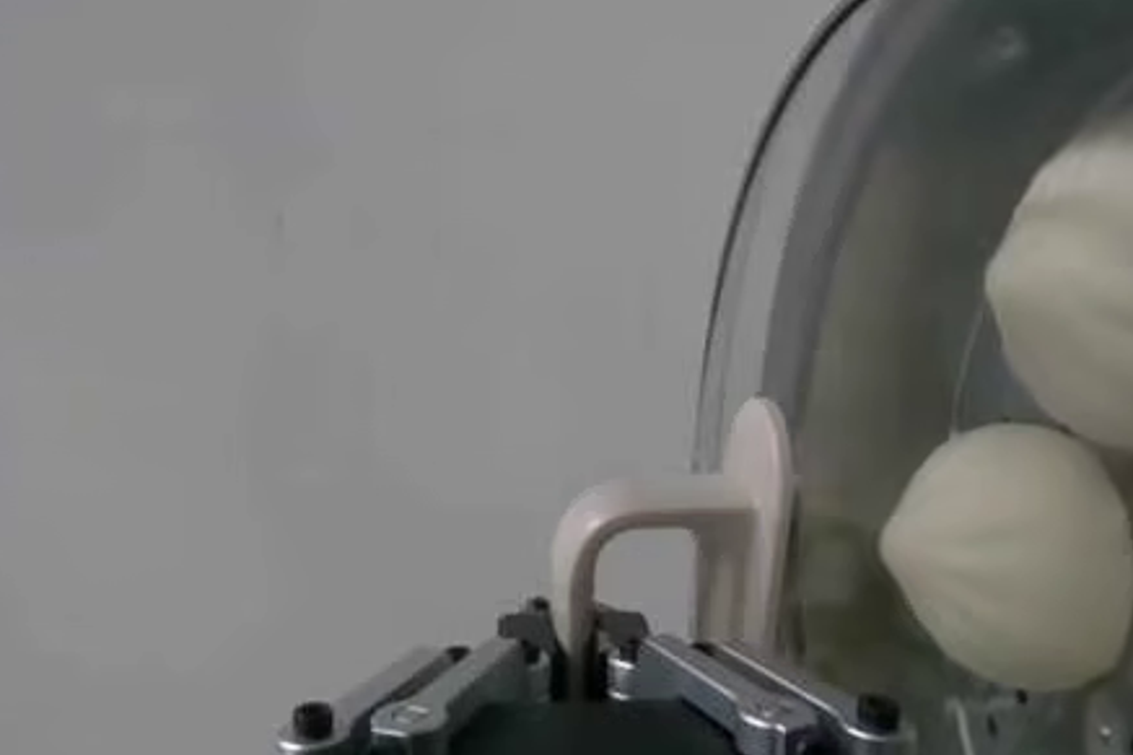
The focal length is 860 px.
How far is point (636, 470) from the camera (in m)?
0.510
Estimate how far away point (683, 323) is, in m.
0.503
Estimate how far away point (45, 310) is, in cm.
50.2
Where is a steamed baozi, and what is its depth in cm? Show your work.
Location: (1022, 553)
Edge pixels: (950, 443), (1091, 679)
Size in the image = √((1091 − 950)² + (679 − 443)²) = 275 px
Real size ≈ 7.3 cm
Distance from the camera = focal length × real size / size in the image = 860 × 7.3 / 275 = 22.8 cm
